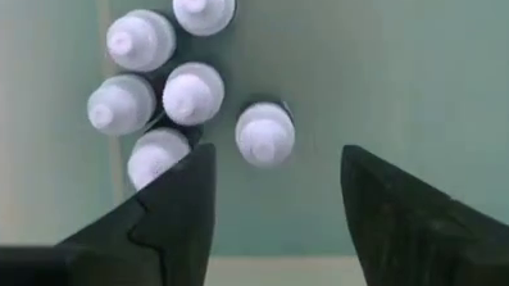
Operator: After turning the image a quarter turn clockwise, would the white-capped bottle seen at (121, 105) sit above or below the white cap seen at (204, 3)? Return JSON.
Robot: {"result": "above"}
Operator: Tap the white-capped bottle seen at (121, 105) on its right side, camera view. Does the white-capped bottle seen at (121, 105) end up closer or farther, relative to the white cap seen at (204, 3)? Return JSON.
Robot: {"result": "farther"}
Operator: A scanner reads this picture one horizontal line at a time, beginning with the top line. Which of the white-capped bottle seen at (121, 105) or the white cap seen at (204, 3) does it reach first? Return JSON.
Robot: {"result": "the white cap"}
